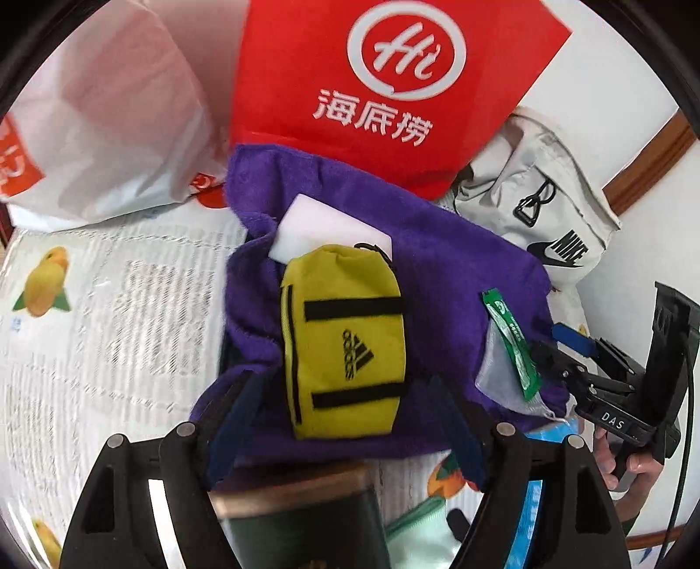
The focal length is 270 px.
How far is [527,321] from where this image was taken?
271mm

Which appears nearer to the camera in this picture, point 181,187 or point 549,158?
point 181,187

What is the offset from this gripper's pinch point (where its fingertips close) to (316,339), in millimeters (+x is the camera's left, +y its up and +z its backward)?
(15, 17, -7)

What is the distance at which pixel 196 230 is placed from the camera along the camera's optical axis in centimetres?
18.5

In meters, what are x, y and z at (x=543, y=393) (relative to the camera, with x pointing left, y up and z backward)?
(-0.221, -0.100, -0.228)

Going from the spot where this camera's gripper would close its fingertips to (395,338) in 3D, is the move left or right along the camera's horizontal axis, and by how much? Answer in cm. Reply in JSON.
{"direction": "right", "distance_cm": 2.9}

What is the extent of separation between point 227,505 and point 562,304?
20.17 inches

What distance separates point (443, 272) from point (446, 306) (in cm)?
3.6

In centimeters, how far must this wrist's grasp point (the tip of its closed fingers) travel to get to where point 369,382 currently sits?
2.1

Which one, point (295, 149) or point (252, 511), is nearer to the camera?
point (252, 511)

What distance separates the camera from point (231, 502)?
80mm

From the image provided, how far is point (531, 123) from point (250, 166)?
282 mm

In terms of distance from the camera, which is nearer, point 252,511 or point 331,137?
point 252,511

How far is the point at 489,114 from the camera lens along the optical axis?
0.165 metres

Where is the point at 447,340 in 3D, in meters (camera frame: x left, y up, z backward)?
(-0.087, -0.031, -0.218)

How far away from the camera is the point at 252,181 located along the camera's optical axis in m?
0.176

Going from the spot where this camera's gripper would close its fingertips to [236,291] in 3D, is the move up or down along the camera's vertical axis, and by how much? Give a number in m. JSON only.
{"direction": "up", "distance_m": 0.042}

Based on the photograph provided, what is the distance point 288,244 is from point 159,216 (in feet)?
0.424

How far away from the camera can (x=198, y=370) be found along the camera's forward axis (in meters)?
0.150

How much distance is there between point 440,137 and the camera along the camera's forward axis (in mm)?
192

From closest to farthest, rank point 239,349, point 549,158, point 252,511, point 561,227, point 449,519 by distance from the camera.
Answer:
point 252,511 → point 239,349 → point 449,519 → point 549,158 → point 561,227

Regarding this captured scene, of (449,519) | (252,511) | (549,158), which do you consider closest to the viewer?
(252,511)

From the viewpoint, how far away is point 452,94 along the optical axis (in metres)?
0.151

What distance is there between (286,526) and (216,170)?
10.44 inches

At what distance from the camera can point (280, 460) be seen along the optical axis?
0.116m

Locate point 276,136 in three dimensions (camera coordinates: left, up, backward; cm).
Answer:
(5.7, 13.9, -18.7)

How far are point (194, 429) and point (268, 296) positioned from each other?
9.4 cm
